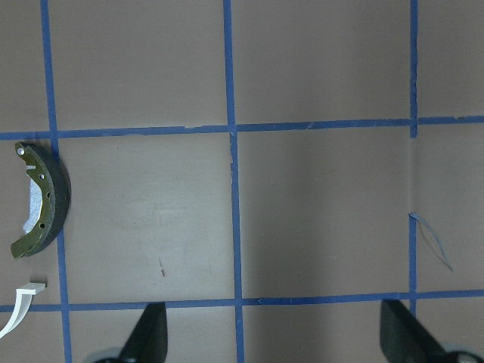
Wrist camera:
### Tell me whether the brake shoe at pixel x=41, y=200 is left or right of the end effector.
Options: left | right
left

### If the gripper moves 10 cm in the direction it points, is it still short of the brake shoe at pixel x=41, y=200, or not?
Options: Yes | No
Yes

